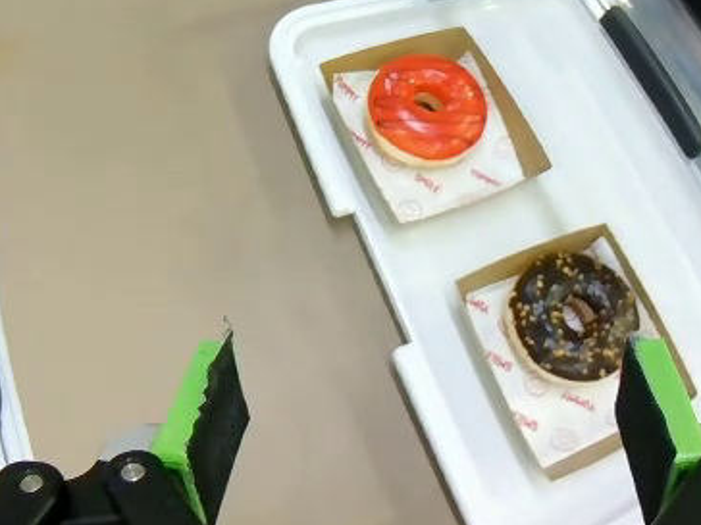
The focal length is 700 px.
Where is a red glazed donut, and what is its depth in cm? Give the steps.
Location: (424, 99)
Edge pixels: (366, 111), (486, 111)
Span in the image = 486 - 366 = 120 px
Real span ≈ 8.9 cm
Distance from the camera = focal length · real span / span in the image = 700 · 8.9 / 120 = 51.9 cm
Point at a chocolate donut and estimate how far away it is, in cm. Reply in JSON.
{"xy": [571, 318], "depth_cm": 44.8}
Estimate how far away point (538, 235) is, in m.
0.508
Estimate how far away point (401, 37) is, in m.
0.560
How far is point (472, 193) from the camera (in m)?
0.511
